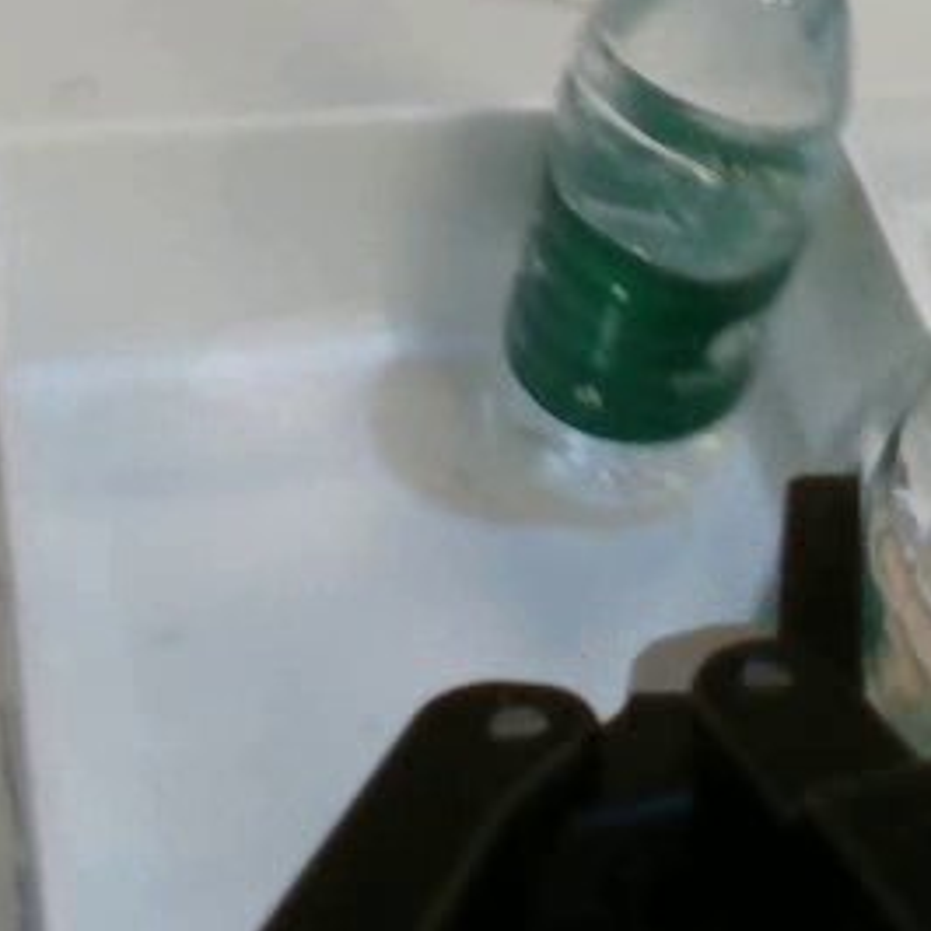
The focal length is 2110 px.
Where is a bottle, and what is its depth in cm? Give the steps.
Position in the image: (705, 85)
Opposite edges: (561, 93), (820, 200)
Apparent span = √((820 − 561)² + (200 − 93)²) = 280 px
Physical span ≈ 5.7 cm
Depth = focal length × physical span ÷ apparent span = 2110 × 5.7 ÷ 280 = 43.0 cm
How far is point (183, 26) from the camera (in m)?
0.589
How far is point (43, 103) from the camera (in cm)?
55.8
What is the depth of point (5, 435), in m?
0.392
